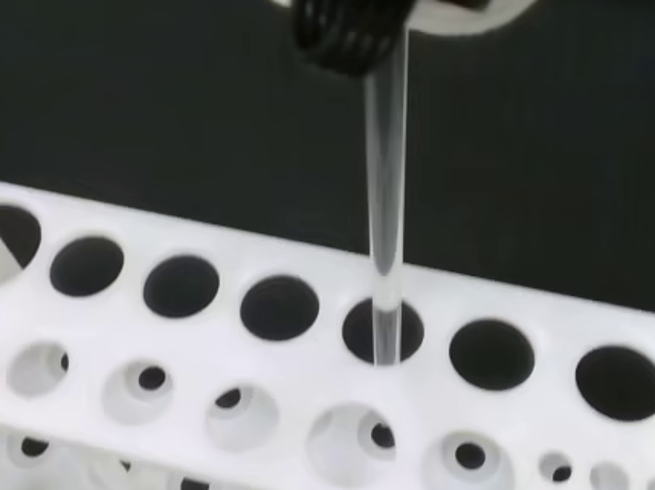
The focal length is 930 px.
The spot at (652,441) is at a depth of 22.8 centimeters.
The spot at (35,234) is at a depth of 33.3 centimeters.
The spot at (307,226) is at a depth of 37.2 centimeters.
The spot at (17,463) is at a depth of 32.0 centimeters.
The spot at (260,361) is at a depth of 24.5 centimeters.
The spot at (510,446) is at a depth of 23.0 centimeters.
